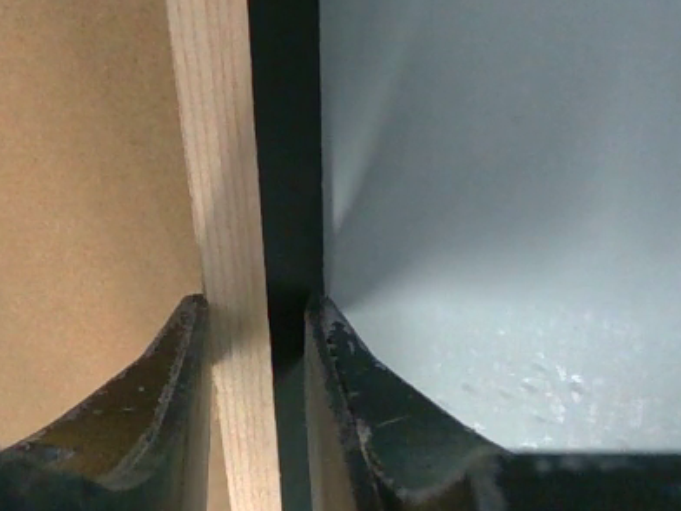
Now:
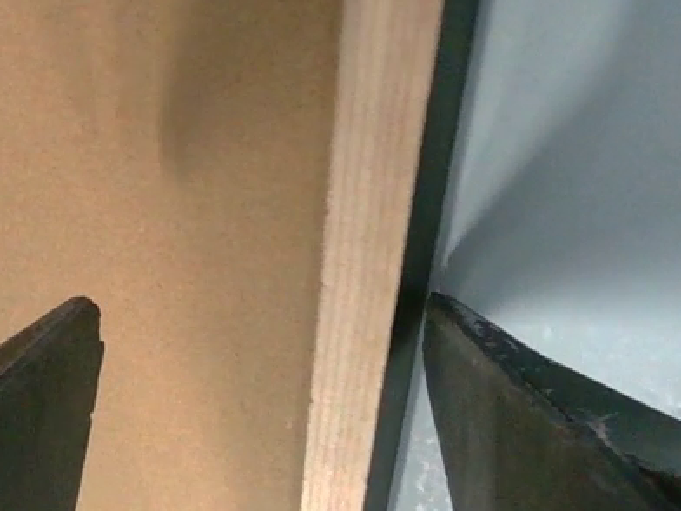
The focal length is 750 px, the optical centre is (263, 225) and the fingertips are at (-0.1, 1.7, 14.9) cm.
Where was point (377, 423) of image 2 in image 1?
[276, 410]
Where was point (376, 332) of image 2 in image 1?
[256, 316]
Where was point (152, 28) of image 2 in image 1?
[30, 32]
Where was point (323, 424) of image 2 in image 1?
[231, 414]
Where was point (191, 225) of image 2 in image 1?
[97, 222]
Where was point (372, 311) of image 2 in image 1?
[248, 295]
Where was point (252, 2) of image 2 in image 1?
[106, 0]
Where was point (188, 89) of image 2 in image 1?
[70, 90]
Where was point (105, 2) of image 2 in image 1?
out of view
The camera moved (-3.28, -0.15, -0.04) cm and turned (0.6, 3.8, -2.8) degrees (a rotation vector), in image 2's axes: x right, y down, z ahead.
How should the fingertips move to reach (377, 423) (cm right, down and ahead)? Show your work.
Match in image 1: (276, 410)
Lens distortion: small
With the camera's turn undone = (276, 410) rotated by (-0.6, -3.8, 2.8) degrees = (217, 418)
Parallax in x = 217 − 377 = -160 px
Pixels from centre = 217 − 263 = -46 px
Depth = (focal length × move right − pixels from centre × move ahead) / parallax = (750 × (-3.28) − (-46) × (-0.04)) / (-160) = (-2460 − 1.84) / (-160) = -2461.84 / (-160) = 15.4 cm
Right of the camera = (x − centre x) × depth / focal length = (377 − 263) × 15.4 / 750 = 2.3 cm
Down from the camera = (y − centre y) × depth / focal length = (423 − 225) × 15.4 / 750 = 4.1 cm
From the fingertips = (right, down, depth) − fingertips = (2.3, 4.1, 15.4) − (-0.1, 1.7, 14.9) = (2.4, 2.4, 0.5) cm
Would the fingertips close on that exact spot? no
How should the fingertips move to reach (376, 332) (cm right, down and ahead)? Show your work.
Match in image 1: (256, 316)
Lens distortion: small
With the camera's turn undone = (256, 316) rotated by (-0.6, -3.8, 2.8) degrees = (201, 323)
Parallax in x = 201 − 376 = -175 px
Pixels from centre = 201 − 263 = -62 px
Depth = (focal length × move right − pixels from centre × move ahead) / parallax = (750 × (-3.28) − (-62) × (-0.04)) / (-175) = (-2460 − 2.48) / (-175) = -2462.48 / (-175) = 14.1 cm
Right of the camera = (x − centre x) × depth / focal length = (376 − 263) × 14.1 / 750 = 2.1 cm
Down from the camera = (y − centre y) × depth / focal length = (332 − 225) × 14.1 / 750 = 2.0 cm
From the fingertips = (right, down, depth) − fingertips = (2.1, 2.0, 14.1) − (-0.1, 1.7, 14.9) = (2.2, 0.3, -0.8) cm
Would the fingertips close on that exact spot? maybe
